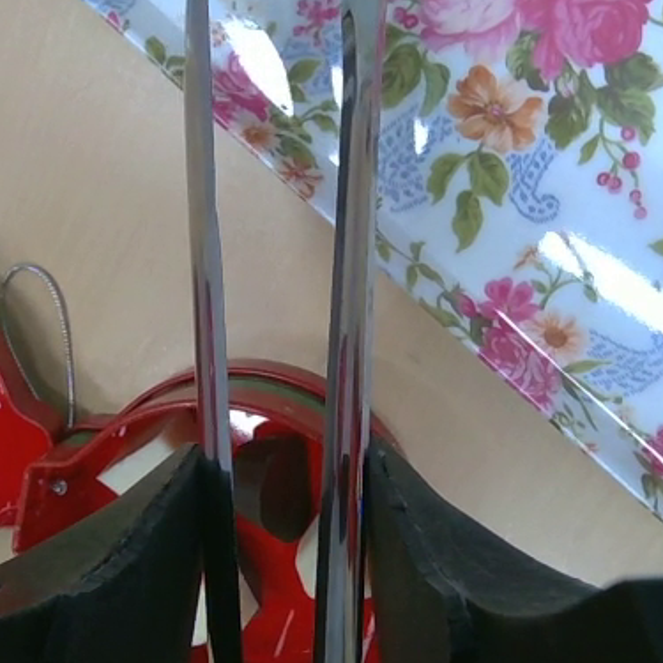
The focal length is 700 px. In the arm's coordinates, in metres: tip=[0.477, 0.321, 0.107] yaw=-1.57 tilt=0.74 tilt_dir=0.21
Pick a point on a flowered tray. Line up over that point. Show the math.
Flowered tray: pixel (628, 137)
Where the gripper would land: (321, 412)
Error right in the image ~ 0.080 m
Error up in the image ~ 0.071 m
Image right, in the arm's axes = (cos(yaw), sin(yaw)) = (cos(-1.57), sin(-1.57)) = (0.001, -1.000)
Image up, in the arm's axes = (-sin(yaw), cos(yaw)) = (1.000, 0.001)
Move = error right * image right + error up * image up = 0.080 * (0.001, -1.000) + 0.071 * (1.000, 0.001) = (0.071, -0.080) m
Target = tip + move = (0.477, 0.321) + (0.071, -0.080) = (0.548, 0.241) m
Distance to move = sqrt(0.071**2 + (-0.080)**2) = 0.107 m
Lined up already (within 0.02 m)? 0.107 >= 0.02, so no
